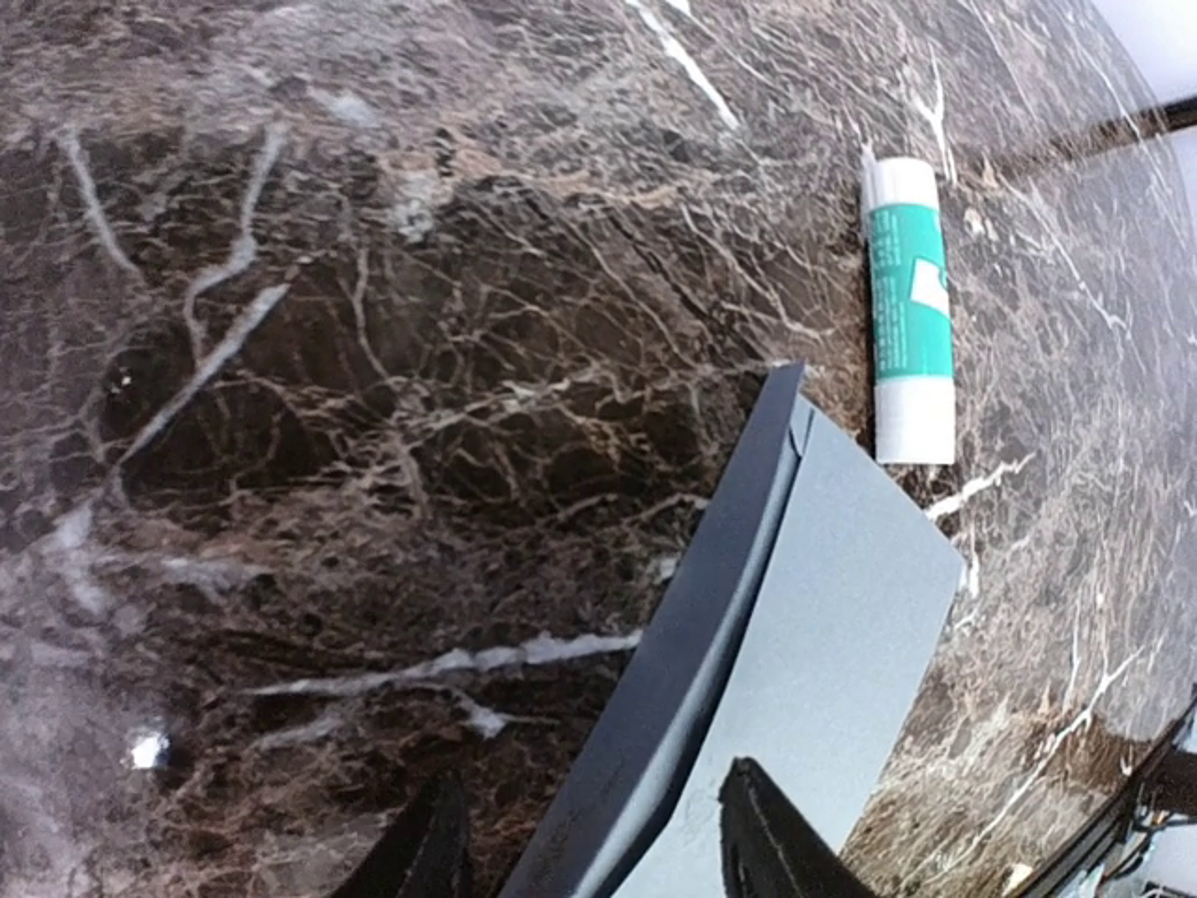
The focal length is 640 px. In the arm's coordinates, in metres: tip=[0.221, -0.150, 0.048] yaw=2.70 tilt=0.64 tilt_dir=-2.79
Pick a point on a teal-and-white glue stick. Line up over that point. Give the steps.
Teal-and-white glue stick: at (900, 197)
Where the gripper would land: (512, 715)
Offset right in the picture ≈ 0.111 m
Offset up in the picture ≈ 0.128 m
Picture right, in the arm's axes = (cos(yaw), sin(yaw)) = (cos(2.70), sin(2.70)) = (-0.904, 0.427)
Picture up, in the arm's axes = (-sin(yaw), cos(yaw)) = (-0.427, -0.904)
Move = offset right · picture right + offset up · picture up = 0.111 · (-0.904, 0.427) + 0.128 · (-0.427, -0.904) = (-0.155, -0.068) m
Goal = tip + move = (0.221, -0.150) + (-0.155, -0.068) = (0.066, -0.218) m
Distance to move = √((-0.155)² + (-0.068)²) = 0.169 m
Lined up already (within 0.02 m)? 0.169 ≥ 0.02, so no
